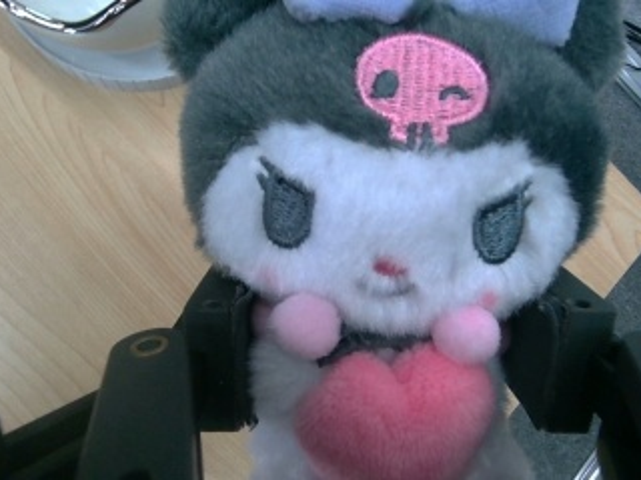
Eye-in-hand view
Measured from the camera, is the light wooden tabletop at 23,229 farther than the plush toy at 385,249? Return a boolean.
true
Is it the point at 149,97 or the point at 297,433 that's closer to the camera?
point at 297,433
Tell me the distance from the viewpoint to the point at 421,353. In cm, please.
7.3
